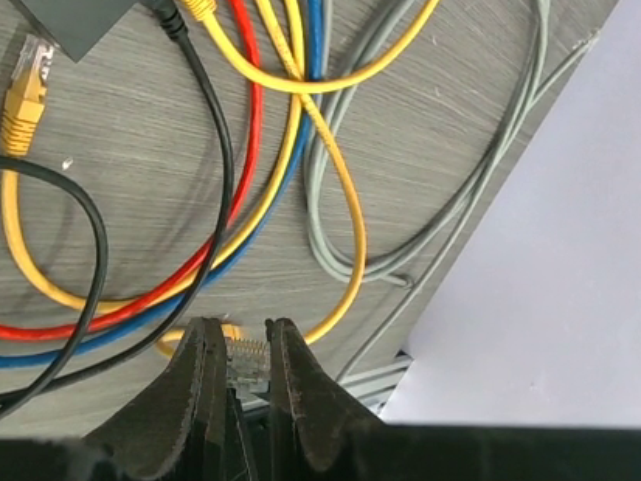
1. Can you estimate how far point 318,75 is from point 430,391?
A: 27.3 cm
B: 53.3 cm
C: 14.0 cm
B
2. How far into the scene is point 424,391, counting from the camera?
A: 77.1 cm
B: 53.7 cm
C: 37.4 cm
A
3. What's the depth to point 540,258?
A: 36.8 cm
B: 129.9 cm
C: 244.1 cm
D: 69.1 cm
D
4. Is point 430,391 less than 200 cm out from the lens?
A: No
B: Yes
B
